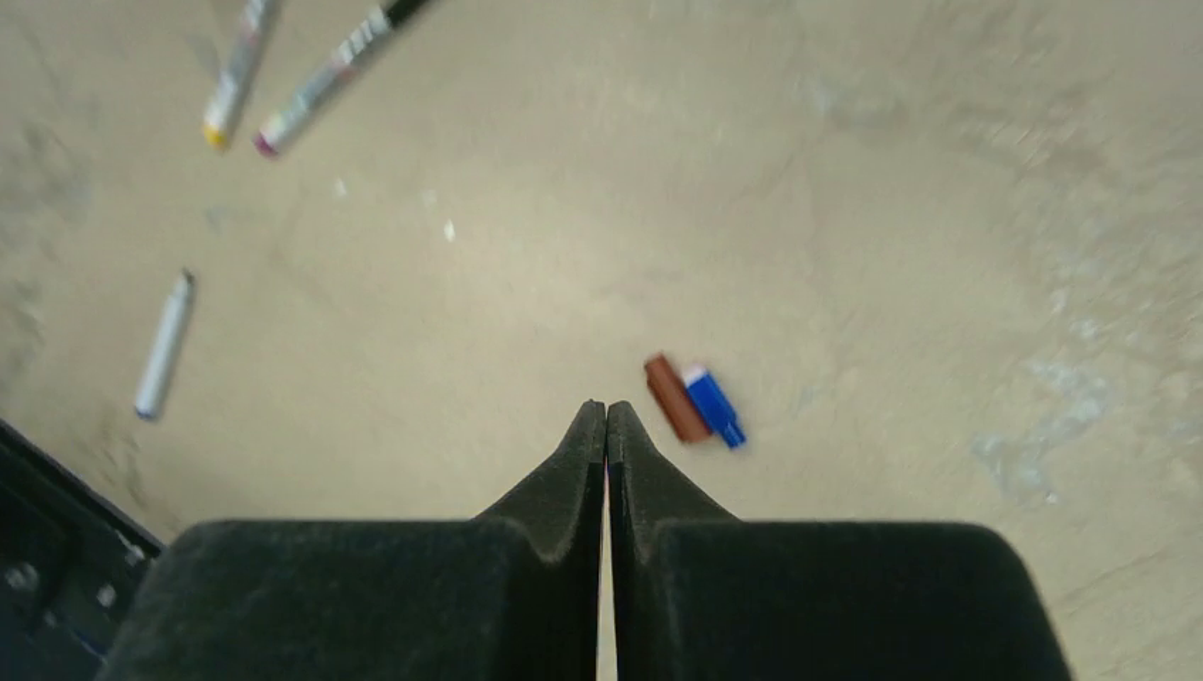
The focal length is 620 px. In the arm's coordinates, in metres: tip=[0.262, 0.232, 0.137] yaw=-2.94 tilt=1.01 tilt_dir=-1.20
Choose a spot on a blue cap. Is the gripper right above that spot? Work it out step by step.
Blue cap: at (715, 410)
Going straight down, the gripper lands at: (683, 410)
Offset right in the picture ≈ 0.014 m
Offset up in the picture ≈ 0.000 m
Picture right, in the arm's axes = (cos(yaw), sin(yaw)) = (cos(-2.94), sin(-2.94)) = (-0.980, -0.200)
Picture up, in the arm's axes = (-sin(yaw), cos(yaw)) = (0.200, -0.980)
Move = offset right × picture right + offset up × picture up = 0.014 × (-0.980, -0.200) + 0.000 × (0.200, -0.980) = (-0.014, -0.003) m
Goal = tip + move = (0.262, 0.232) + (-0.014, -0.003) = (0.248, 0.229) m
Length of the move = √((-0.014)² + (-0.003)²) = 0.014 m
Lined up (within 0.02 m)? 0.014 < 0.02, so yes
